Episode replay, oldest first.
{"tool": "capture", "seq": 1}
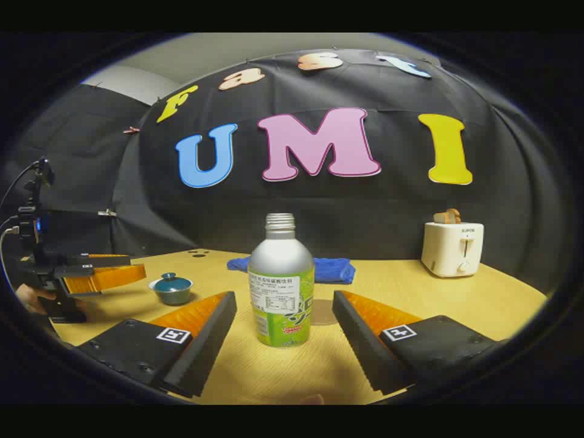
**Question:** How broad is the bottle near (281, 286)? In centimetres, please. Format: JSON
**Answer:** {"estimate_cm": 6.8}

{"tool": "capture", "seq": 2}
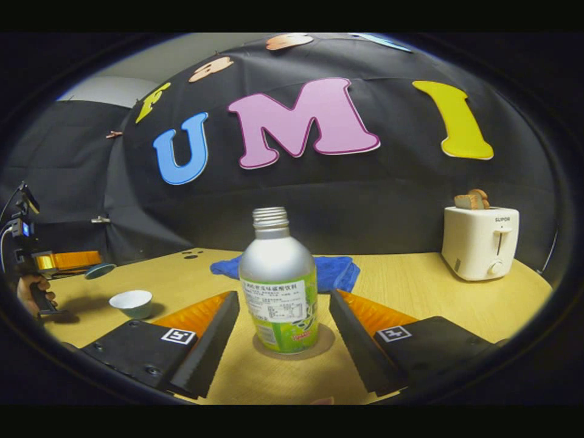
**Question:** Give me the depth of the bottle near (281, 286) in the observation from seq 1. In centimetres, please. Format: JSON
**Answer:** {"estimate_cm": 17.2}

